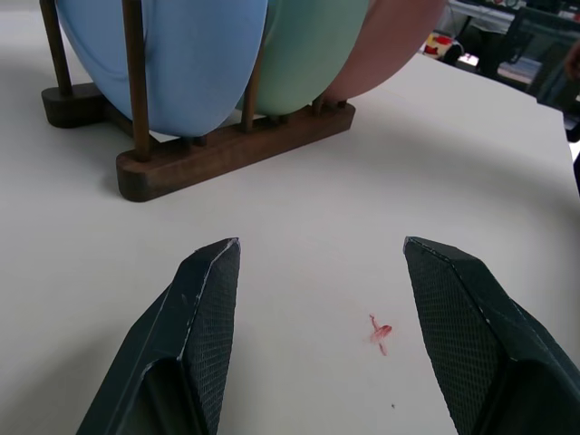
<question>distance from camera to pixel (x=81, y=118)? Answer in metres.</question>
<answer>0.244 m.</answer>
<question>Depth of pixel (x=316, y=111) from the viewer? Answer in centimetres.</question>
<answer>28.9 cm.</answer>
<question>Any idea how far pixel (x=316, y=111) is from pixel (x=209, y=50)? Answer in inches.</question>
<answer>5.7 in.</answer>
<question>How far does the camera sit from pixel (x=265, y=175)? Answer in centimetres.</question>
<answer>24.5 cm.</answer>
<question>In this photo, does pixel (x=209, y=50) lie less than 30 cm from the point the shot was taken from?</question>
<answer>Yes.</answer>
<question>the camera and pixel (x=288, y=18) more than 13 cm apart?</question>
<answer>Yes.</answer>
